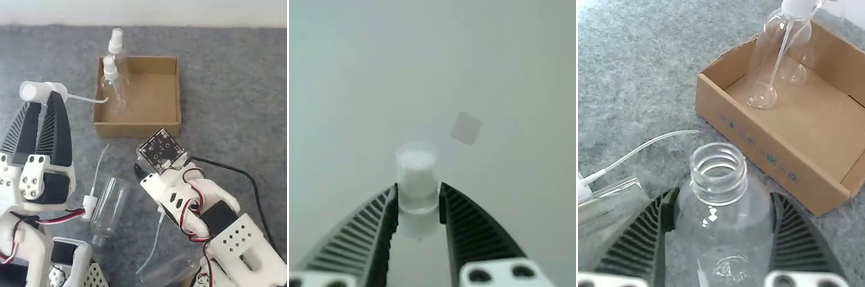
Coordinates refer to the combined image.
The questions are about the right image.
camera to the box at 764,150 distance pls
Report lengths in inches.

9.1

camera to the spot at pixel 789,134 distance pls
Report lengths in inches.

11.2

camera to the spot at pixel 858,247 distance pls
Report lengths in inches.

9.4

